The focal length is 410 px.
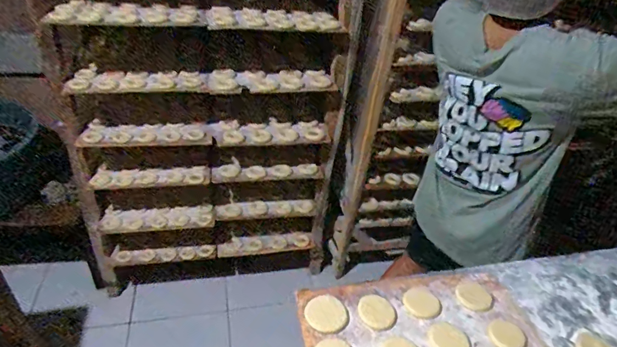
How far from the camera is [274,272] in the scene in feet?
5.868

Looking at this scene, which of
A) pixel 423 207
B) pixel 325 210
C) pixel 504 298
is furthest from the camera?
pixel 325 210

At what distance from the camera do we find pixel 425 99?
1.493m

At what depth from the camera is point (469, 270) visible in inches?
32.72

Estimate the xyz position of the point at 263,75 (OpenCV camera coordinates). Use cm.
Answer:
(-15.2, -33.4, 138.0)

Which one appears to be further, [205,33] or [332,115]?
[332,115]

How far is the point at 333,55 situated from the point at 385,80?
0.200 meters

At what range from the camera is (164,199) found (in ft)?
4.930

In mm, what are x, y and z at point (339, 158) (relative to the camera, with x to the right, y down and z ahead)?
(123, -57, 1602)

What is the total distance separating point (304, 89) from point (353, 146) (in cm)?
30.3

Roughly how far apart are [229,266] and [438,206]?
96.8cm

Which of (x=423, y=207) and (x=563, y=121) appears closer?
(x=563, y=121)

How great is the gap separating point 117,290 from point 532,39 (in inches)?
65.70

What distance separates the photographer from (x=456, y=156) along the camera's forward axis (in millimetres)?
1032

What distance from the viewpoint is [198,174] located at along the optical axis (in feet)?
4.910

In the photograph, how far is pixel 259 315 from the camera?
174.1 cm

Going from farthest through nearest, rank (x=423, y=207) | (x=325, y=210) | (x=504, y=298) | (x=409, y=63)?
(x=325, y=210)
(x=409, y=63)
(x=423, y=207)
(x=504, y=298)

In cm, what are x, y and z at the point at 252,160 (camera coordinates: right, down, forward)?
(-21.2, -4.9, 152.5)

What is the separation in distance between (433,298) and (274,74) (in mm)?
918

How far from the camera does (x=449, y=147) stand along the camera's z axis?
1.048 meters

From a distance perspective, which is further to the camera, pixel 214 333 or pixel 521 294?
pixel 214 333

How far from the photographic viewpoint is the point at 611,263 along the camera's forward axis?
2.924 ft

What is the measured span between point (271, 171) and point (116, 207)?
1.916 feet
